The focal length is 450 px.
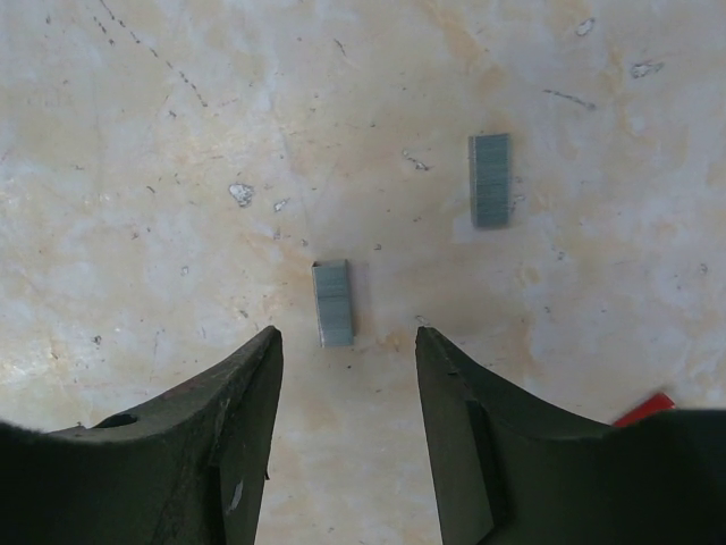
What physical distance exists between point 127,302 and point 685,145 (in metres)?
0.219

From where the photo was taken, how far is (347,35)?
0.147 m

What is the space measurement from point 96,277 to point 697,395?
25.4cm

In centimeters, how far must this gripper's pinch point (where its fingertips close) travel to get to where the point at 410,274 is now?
3.9

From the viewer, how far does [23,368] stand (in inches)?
7.52

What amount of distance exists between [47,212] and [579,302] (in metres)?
0.210

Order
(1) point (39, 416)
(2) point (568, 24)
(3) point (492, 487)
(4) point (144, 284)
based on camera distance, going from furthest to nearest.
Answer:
1. (1) point (39, 416)
2. (4) point (144, 284)
3. (2) point (568, 24)
4. (3) point (492, 487)

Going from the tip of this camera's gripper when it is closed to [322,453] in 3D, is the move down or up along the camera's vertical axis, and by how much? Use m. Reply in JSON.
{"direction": "down", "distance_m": 0.060}

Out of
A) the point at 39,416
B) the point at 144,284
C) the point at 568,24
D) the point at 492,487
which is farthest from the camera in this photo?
the point at 39,416

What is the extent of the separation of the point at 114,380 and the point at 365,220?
0.427ft

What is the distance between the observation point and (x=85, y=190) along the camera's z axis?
0.544 ft

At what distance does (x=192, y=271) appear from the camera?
0.175 meters

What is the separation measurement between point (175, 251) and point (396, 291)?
3.45 inches

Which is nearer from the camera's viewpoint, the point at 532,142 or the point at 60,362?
the point at 532,142

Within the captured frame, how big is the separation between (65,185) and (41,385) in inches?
3.61

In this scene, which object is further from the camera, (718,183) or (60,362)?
(60,362)

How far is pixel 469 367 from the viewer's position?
0.105 m

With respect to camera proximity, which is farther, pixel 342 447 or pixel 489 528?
pixel 342 447

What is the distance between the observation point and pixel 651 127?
0.504 ft

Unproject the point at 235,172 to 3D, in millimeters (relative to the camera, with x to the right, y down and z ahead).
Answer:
(-47, -38, 162)

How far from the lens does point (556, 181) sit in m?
0.160

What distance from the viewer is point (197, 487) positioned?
0.224 feet

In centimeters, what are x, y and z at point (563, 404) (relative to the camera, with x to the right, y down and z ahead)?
(8.6, 5.5, 18.9)

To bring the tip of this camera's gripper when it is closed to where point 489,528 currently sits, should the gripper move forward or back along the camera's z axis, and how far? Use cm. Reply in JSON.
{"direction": "back", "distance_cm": 7.7}

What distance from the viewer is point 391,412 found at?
0.193 metres

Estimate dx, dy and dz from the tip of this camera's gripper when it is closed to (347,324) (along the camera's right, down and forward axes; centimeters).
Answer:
(-0.2, -0.1, 2.5)

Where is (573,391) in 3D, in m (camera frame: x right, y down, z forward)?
(0.089, 0.049, 0.187)
